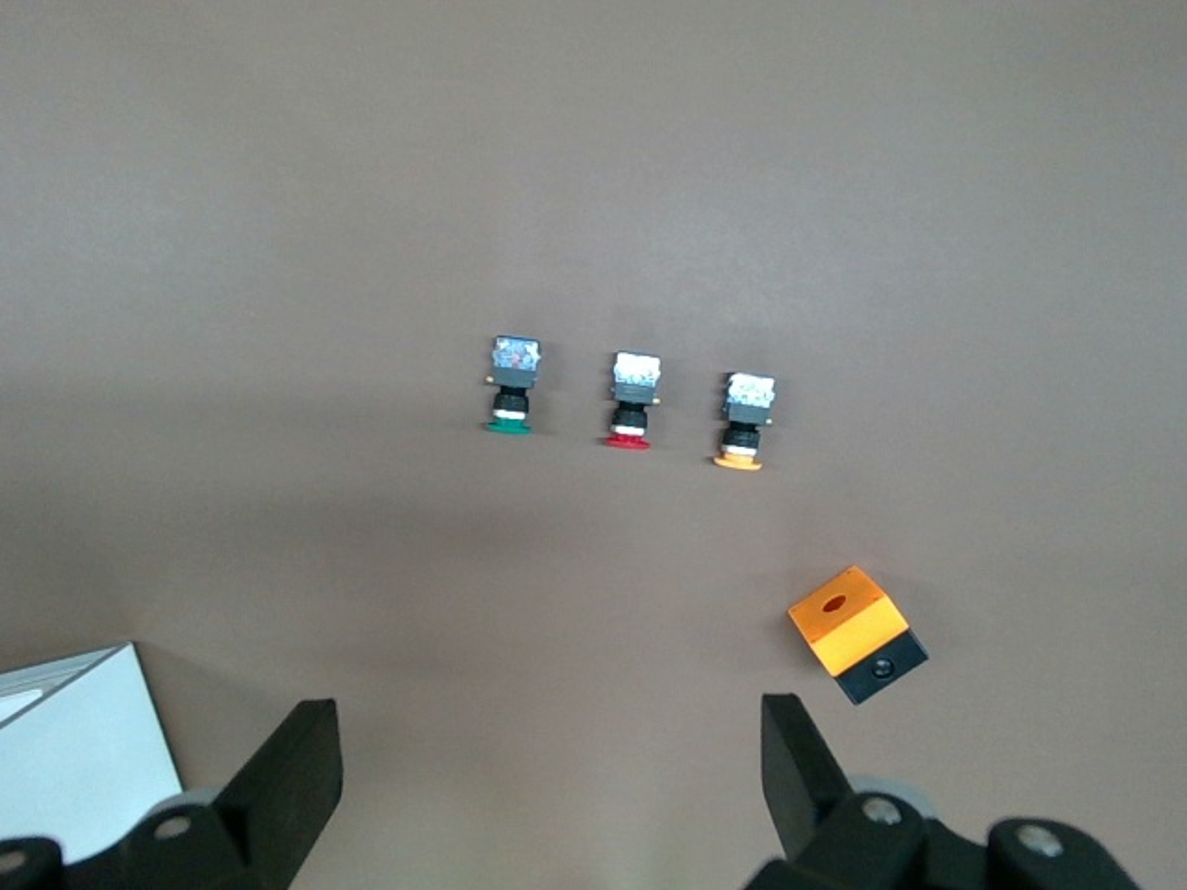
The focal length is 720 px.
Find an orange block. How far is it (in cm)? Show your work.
Location: (846, 620)
Edge pixels: (811, 645), (885, 593)
Size in the image = sqrt((885 - 811)^2 + (645 - 593)^2) = 90 px
True size: about 7.0 cm
Distance = focal length * true size / size in the image = 720 * 7.0 / 90 = 56.0 cm
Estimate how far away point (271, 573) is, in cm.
63.2
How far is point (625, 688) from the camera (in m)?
0.65
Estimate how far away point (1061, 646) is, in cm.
63.1
